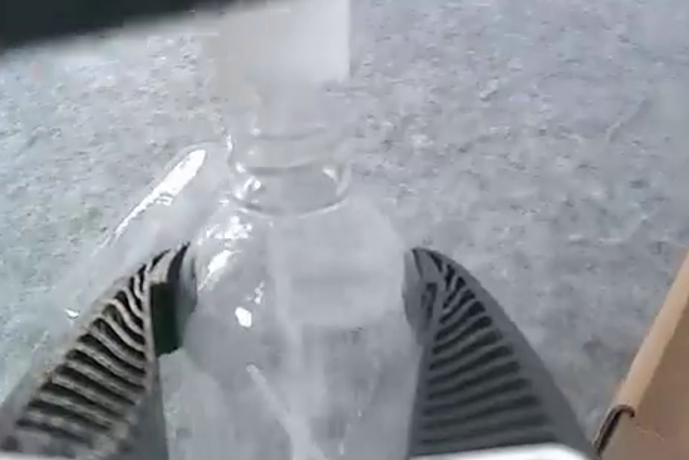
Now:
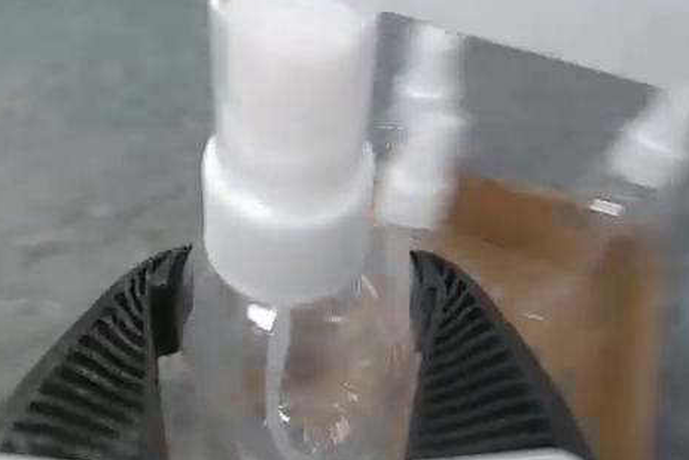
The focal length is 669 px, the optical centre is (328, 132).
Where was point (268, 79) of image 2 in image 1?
moved
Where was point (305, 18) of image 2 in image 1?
moved
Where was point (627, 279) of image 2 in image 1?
out of view
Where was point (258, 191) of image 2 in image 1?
moved
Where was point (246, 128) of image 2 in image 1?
moved
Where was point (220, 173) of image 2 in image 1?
moved
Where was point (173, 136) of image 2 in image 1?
[484, 88]
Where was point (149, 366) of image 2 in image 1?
on the gripper
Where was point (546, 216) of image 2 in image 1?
out of view
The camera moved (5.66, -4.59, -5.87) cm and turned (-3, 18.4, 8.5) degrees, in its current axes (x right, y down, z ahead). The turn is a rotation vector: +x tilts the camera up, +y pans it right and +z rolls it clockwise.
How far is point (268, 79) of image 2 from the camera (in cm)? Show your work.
Match in image 1: it moved, so can't triangulate
Depth ≈ 8.4 cm
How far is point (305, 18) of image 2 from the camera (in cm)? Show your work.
Match in image 1: it moved, so can't triangulate
Depth ≈ 8.5 cm
